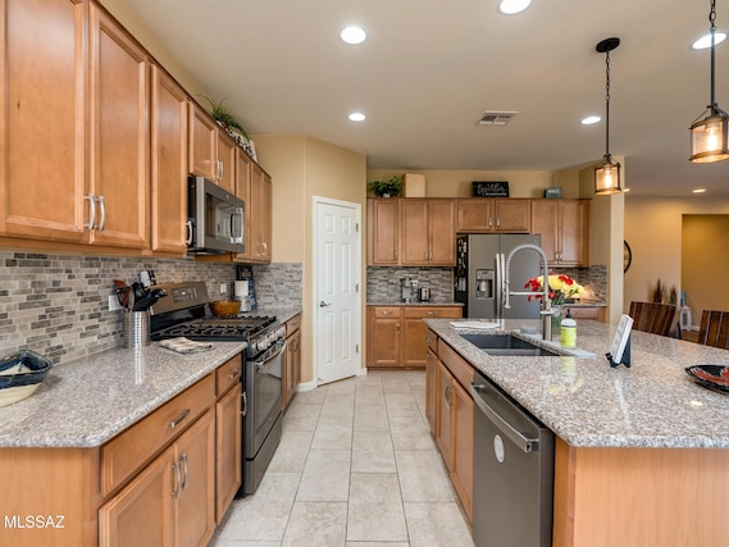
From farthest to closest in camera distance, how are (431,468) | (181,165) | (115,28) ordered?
(431,468)
(181,165)
(115,28)

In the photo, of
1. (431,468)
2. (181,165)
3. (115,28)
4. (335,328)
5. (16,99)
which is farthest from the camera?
(335,328)

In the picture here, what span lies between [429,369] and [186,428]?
1828 millimetres

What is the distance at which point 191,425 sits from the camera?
55.3 inches

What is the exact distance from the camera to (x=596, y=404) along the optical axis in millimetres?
1061

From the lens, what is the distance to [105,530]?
92 cm

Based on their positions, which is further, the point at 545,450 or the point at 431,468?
the point at 431,468

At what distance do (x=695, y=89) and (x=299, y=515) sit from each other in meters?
4.07

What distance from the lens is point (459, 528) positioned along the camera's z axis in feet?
5.90

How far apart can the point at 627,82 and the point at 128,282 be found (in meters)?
3.69

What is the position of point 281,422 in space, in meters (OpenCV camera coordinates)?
(-0.62, 1.11, 2.68)

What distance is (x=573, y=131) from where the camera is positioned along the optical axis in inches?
145

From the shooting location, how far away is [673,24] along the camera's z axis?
2.06 metres

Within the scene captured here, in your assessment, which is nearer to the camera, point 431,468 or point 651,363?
point 651,363

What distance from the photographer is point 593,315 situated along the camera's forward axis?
457 cm

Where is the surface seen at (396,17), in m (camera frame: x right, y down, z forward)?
(0.18, -1.43, 2.00)

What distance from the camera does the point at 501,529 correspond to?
1.28 meters

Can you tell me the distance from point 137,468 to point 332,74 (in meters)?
2.59

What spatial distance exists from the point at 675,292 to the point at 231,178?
7571 millimetres

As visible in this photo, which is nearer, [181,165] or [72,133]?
[72,133]

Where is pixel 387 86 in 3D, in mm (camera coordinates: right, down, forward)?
(179, -1449, 2782)

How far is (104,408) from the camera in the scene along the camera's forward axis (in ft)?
3.37

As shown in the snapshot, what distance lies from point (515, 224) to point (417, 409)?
9.37 ft
